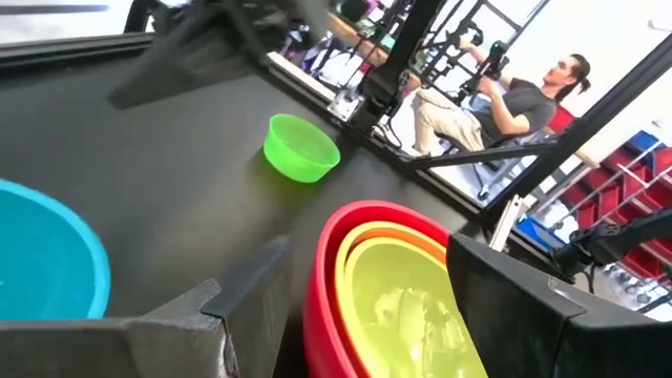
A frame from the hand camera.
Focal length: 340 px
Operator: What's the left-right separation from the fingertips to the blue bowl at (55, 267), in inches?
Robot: 7.5 inches to the left or so.
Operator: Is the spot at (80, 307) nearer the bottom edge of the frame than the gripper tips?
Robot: Yes.
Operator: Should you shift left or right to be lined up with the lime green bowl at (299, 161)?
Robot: Left for the lime green bowl at (299, 161).
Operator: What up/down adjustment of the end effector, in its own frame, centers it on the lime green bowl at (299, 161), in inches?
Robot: Go 2.6 inches down.
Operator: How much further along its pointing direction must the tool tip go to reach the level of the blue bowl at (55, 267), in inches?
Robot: Approximately 3.5 inches.
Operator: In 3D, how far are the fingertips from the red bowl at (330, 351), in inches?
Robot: Close to 4.8 inches.
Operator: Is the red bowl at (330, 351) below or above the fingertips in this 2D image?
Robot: In the 2D image, the red bowl at (330, 351) is below the fingertips.
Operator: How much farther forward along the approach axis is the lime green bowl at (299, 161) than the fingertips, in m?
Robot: 0.368 metres.
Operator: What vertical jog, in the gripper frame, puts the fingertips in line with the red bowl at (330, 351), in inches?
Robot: Move 4.1 inches down.
